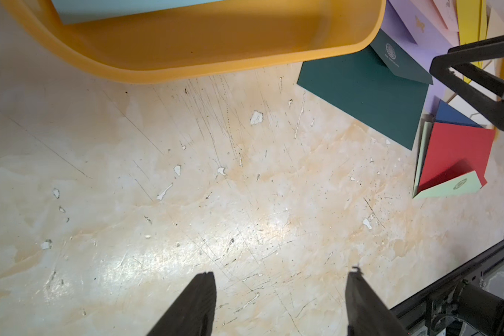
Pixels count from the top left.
Input: Compute the distance along the gripper's forward axis from the finger tips to the dark green envelope located at x=351, y=80. [inches]
Output: Along where the gripper points, the separation between its tips and the dark green envelope located at x=351, y=80 is 9.0 inches.
Input: For the fingers to point straight at the dark green envelope located at x=351, y=80, how much horizontal and vertical travel is needed, in inches?
Output: To line the gripper up with the dark green envelope located at x=351, y=80, it should move 3.5 inches to the right and 1.0 inches up.
